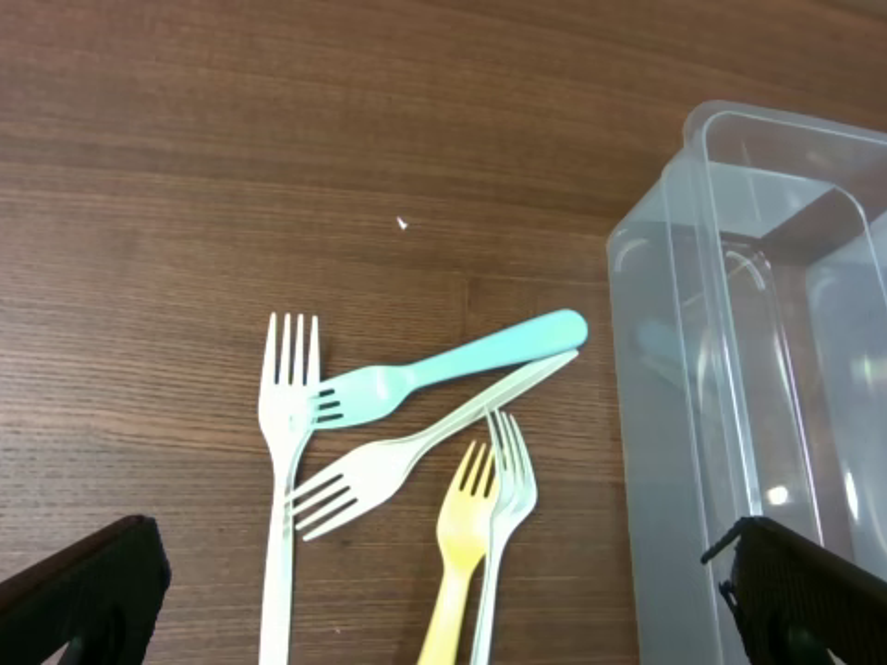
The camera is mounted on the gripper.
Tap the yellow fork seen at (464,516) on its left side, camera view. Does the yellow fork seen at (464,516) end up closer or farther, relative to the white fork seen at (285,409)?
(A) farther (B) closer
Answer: (A) farther
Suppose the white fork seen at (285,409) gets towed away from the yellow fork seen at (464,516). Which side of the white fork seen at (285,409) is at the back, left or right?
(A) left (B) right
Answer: (B) right
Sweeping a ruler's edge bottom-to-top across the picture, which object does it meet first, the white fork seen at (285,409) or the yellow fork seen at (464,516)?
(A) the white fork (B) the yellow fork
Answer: (B) the yellow fork
